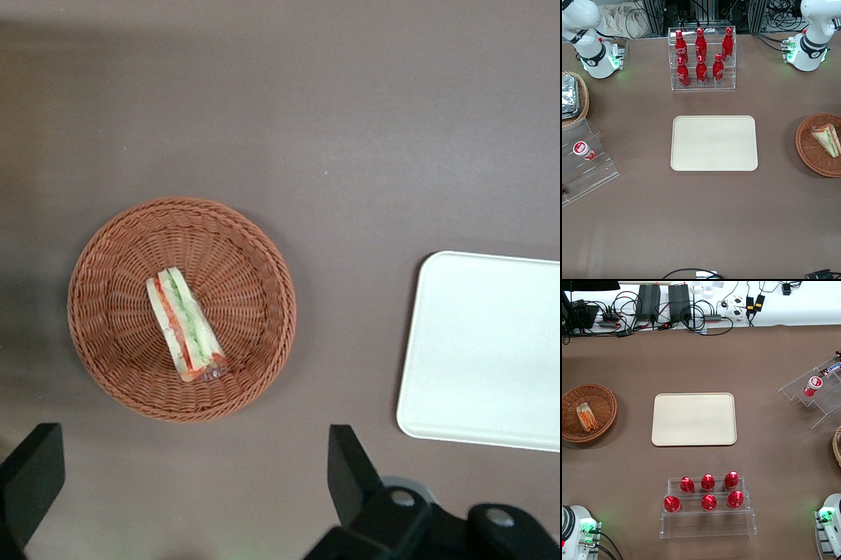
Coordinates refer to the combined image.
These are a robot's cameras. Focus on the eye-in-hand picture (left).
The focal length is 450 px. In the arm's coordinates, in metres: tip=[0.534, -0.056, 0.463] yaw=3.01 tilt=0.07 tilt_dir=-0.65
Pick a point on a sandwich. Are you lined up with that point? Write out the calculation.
Sandwich: at (188, 325)
Spot straight below the gripper: (242, 281)
Gap right in the image ≈ -0.061 m
Gap up in the image ≈ -0.042 m
Image right, in the arm's axes = (cos(yaw), sin(yaw)) = (cos(3.01), sin(3.01)) = (-0.991, 0.131)
Image up, in the arm's axes = (-sin(yaw), cos(yaw)) = (-0.131, -0.991)
Move = gap right * image right + gap up * image up = -0.061 * (-0.991, 0.131) + (-0.042) * (-0.131, -0.991) = (0.066, 0.034) m
Goal = tip + move = (0.534, -0.056) + (0.066, 0.034) = (0.600, -0.022) m
Length of the move = sqrt(0.066^2 + 0.034^2) = 0.074 m
Lined up (within 0.02 m)? 0.074 >= 0.02, so no
